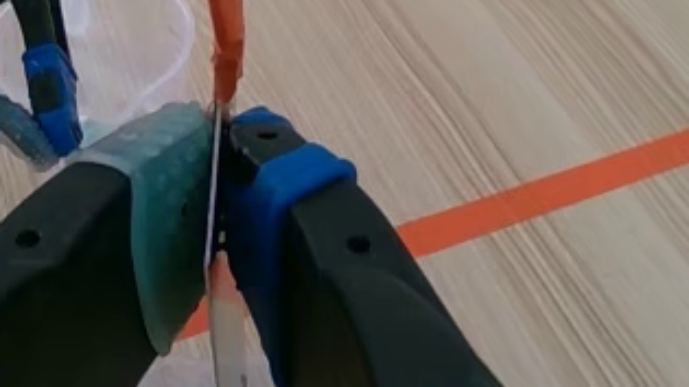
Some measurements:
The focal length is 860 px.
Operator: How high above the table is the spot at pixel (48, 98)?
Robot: approx. 17.5 cm
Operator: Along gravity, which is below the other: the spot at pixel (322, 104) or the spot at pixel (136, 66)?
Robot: the spot at pixel (322, 104)
